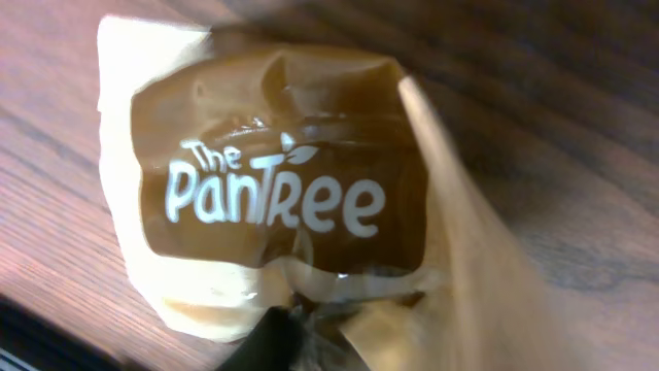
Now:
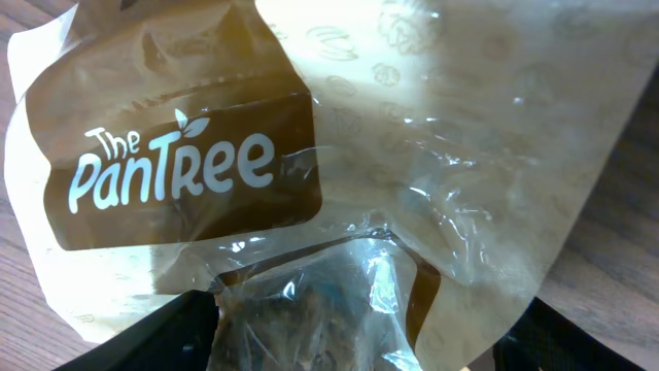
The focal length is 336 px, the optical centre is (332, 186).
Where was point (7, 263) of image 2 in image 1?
[70, 212]
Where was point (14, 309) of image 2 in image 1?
[78, 258]
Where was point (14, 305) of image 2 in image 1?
[78, 254]
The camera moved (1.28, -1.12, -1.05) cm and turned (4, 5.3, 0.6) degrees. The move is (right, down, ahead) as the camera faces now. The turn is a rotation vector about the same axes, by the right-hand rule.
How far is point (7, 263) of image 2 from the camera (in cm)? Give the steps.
In image 1: (70, 212)
Lens distortion: small
Without the rotation = (70, 212) rotated by (-4, -5.3, -0.6) degrees = (14, 242)
Disparity in y = 242 − 263 = -21 px
Pixels from centre = 242 − 186 = 56 px
Depth = (focal length × move down − pixels from centre × move ahead) ÷ disparity = (336 × (-1.12) − 56 × (-1.05)) ÷ (-21) = (-376.32 − (-58.8)) ÷ (-21) = -317.52 ÷ (-21) = 15.1 cm
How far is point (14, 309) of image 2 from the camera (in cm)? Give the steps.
In image 1: (78, 258)
Lens distortion: small
Without the rotation = (78, 258) rotated by (-4, -5.3, -0.6) degrees = (21, 293)
Disparity in y = 293 − 309 = -16 px
Pixels from centre = 293 − 186 = 107 px
Depth = (focal length × move down − pixels from centre × move ahead) ÷ disparity = (336 × (-1.12) − 107 × (-1.05)) ÷ (-16) = (-376.32 − (-112.35)) ÷ (-16) = -263.97 ÷ (-16) = 16.5 cm
